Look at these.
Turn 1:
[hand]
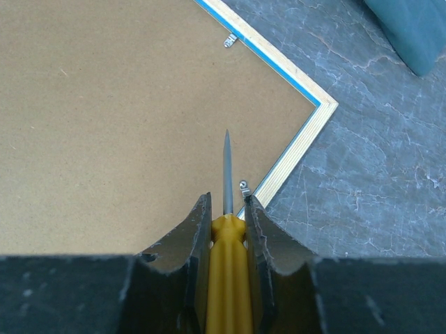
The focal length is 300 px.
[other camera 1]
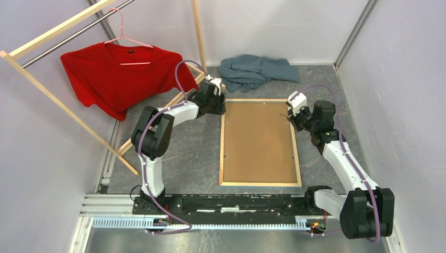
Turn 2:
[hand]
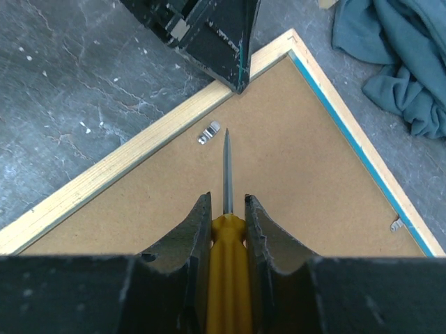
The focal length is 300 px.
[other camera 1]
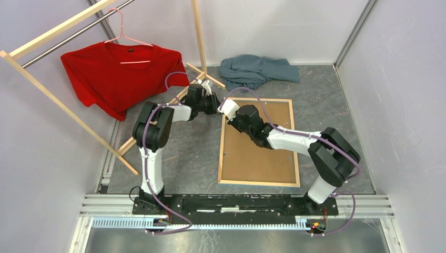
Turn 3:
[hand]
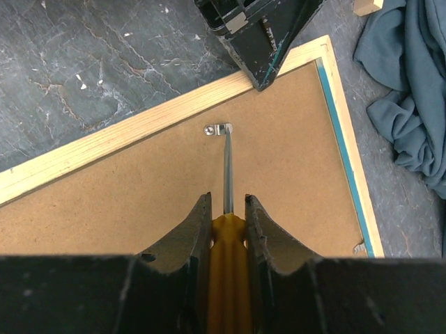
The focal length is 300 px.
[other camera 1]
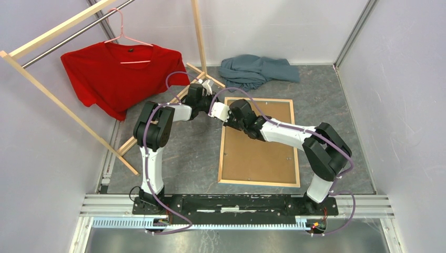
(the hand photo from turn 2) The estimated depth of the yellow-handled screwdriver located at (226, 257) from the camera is 10.4 centimetres.
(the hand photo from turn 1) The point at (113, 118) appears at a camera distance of 26.6 centimetres.
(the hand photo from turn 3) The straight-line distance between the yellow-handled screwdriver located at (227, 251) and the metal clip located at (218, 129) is 12.1 centimetres.
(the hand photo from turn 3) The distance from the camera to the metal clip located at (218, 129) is 21.6 centimetres.
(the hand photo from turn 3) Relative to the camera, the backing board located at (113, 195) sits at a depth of 19.0 centimetres.
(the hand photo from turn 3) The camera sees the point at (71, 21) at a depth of 17.8 centimetres.
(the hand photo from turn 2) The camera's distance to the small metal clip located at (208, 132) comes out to 23.1 centimetres.
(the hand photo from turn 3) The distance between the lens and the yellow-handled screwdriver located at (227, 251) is 11.0 centimetres.
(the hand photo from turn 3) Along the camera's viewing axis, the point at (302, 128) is 25.2 centimetres out.
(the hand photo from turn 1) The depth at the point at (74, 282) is 3.3 centimetres.
